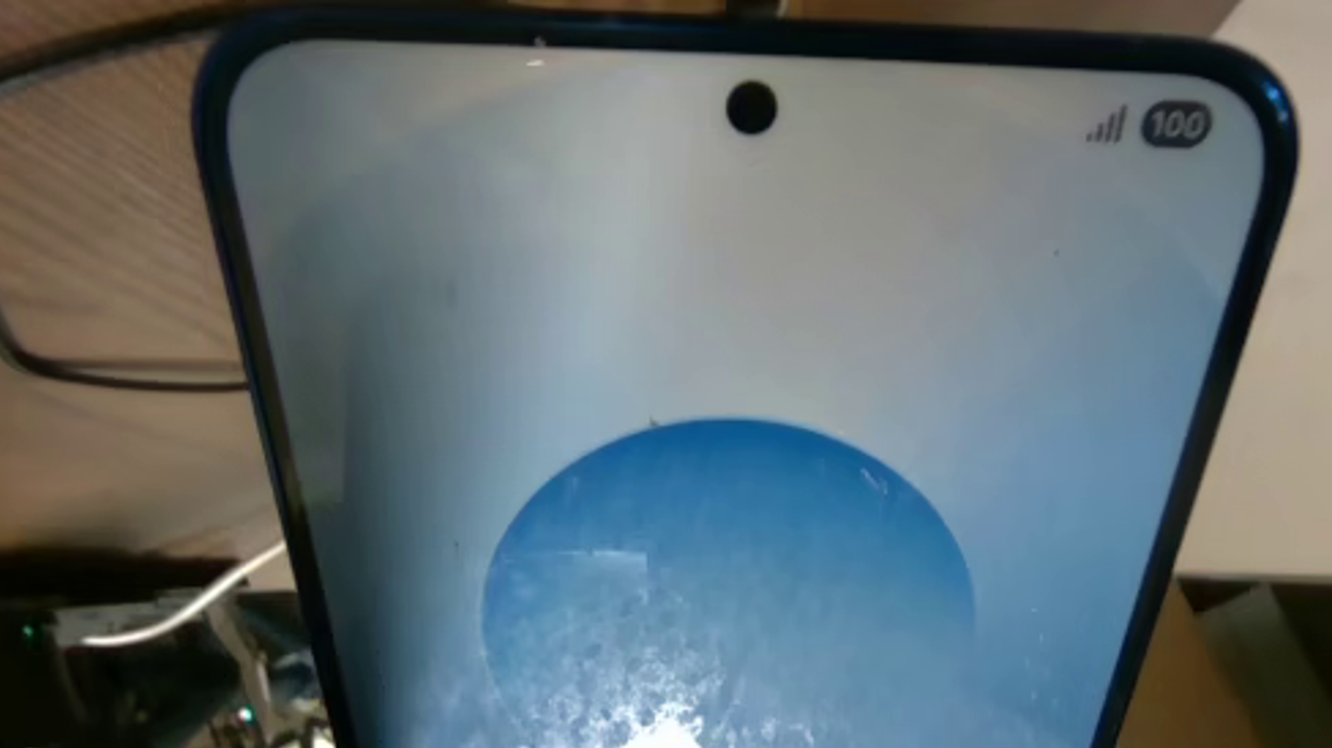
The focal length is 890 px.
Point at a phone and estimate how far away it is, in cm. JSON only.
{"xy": [746, 309], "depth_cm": 6.5}
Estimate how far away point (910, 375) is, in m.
0.07
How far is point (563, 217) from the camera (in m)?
0.06
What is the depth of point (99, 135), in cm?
22.7
